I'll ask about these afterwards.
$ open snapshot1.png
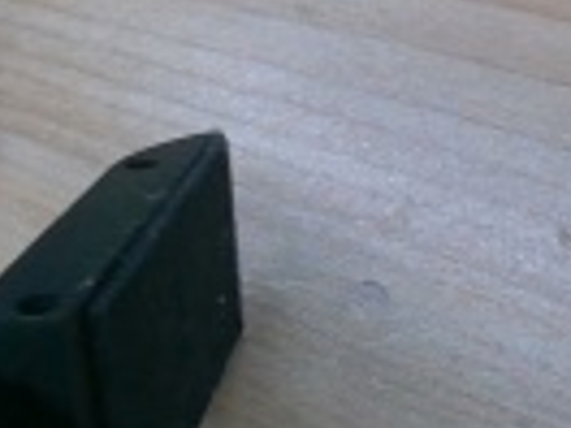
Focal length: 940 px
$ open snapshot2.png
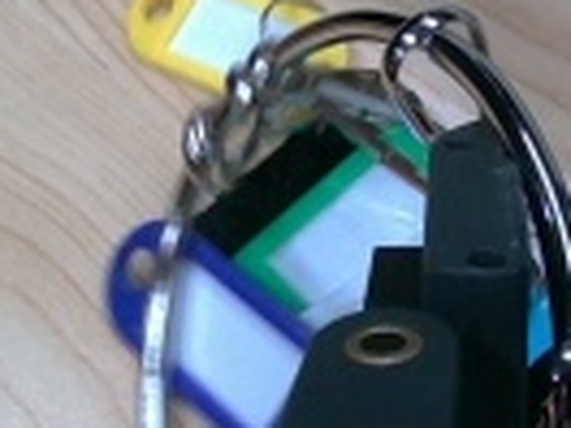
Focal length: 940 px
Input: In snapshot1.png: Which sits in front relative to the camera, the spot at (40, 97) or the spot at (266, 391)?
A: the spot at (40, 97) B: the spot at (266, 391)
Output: B: the spot at (266, 391)
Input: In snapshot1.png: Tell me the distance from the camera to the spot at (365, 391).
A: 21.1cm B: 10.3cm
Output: B: 10.3cm
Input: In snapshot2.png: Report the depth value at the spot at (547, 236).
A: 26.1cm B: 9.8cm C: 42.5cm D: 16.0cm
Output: B: 9.8cm
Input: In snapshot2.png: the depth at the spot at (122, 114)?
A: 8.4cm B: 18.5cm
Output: B: 18.5cm
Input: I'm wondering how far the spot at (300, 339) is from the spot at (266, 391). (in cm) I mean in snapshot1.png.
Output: 0.7cm.
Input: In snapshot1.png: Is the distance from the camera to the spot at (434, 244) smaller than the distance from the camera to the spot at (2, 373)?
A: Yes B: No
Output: B: No
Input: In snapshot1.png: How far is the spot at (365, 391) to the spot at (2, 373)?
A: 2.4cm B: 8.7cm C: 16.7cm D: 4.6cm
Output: D: 4.6cm
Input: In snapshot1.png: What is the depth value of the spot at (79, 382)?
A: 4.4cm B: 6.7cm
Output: B: 6.7cm
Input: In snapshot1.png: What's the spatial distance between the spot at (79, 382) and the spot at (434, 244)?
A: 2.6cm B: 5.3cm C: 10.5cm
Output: B: 5.3cm
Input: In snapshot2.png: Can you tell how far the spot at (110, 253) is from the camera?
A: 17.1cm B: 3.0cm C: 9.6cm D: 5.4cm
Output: A: 17.1cm
